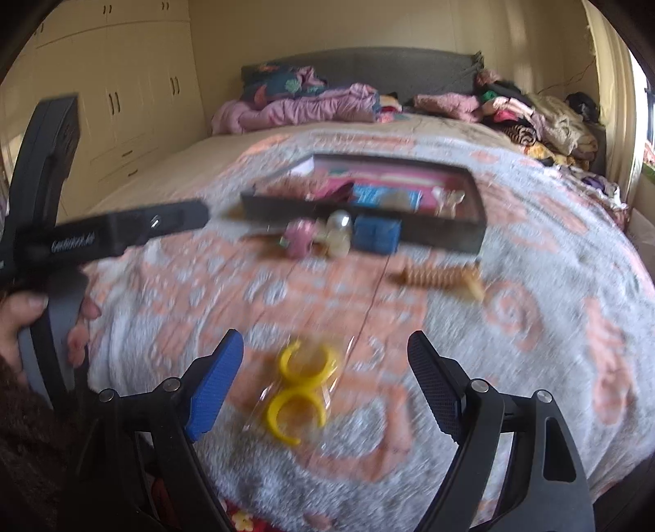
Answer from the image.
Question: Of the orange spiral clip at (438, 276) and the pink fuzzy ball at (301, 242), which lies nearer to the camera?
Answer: the orange spiral clip

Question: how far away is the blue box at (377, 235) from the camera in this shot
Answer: 23.2 cm

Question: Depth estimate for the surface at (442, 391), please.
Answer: 7.5 cm

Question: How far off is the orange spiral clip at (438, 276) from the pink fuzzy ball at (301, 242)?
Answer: 12.9 cm

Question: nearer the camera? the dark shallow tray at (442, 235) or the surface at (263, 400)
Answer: the surface at (263, 400)

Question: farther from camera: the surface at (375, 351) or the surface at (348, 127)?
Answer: the surface at (348, 127)

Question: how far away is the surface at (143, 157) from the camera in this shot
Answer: 174.5 cm

